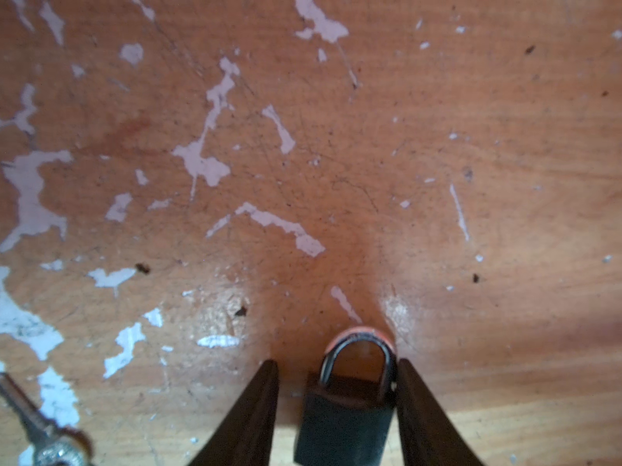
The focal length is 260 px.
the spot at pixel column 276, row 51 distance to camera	3.2 in.
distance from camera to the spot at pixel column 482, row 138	3.3 in.
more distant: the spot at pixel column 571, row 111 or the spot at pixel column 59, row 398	The spot at pixel column 59, row 398.
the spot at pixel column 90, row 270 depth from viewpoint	3.7 in.
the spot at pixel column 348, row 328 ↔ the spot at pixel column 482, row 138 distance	3.1 in.
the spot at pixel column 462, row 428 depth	4.1 in.
